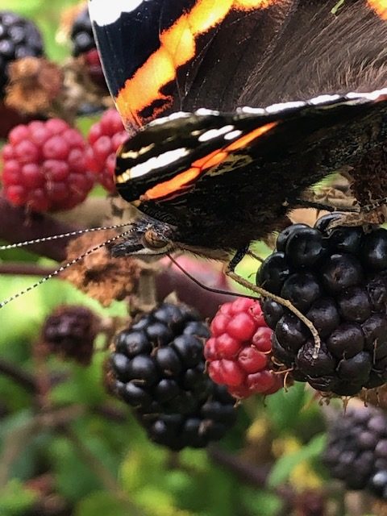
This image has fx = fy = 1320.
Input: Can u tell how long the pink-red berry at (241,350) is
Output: about 1.1 cm
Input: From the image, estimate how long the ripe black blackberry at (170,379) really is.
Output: about 1.8 cm
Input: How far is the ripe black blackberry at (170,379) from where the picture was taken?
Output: about 16.1 cm
